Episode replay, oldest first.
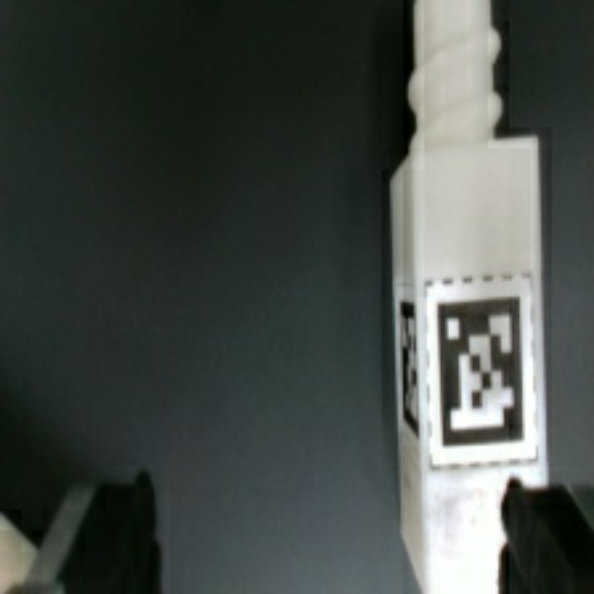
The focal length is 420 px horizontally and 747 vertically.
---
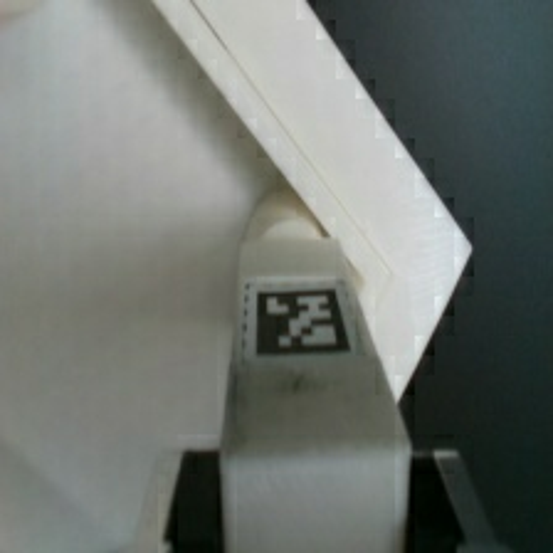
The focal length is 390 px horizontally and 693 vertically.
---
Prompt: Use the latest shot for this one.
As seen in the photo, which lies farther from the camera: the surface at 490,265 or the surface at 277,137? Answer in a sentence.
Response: Of the surface at 490,265 and the surface at 277,137, the one with the larger depth is the surface at 490,265.

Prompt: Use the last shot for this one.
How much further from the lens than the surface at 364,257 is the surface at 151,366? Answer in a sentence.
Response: The depth of the surface at 151,366 minus the depth of the surface at 364,257 comes out to 3.1 cm.

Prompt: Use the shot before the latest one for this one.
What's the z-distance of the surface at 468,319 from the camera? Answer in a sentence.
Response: The surface at 468,319 has a depth from the camera of 10.5 cm.

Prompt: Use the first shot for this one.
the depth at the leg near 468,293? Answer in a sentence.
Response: Relative to the camera, the leg near 468,293 sits at a depth of 10.5 cm.

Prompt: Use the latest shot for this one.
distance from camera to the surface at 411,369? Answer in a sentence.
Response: The scene depth at the surface at 411,369 is 14.2 cm.

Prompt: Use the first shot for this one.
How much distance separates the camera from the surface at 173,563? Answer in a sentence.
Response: The distance from the camera to the surface at 173,563 is 13.7 cm.

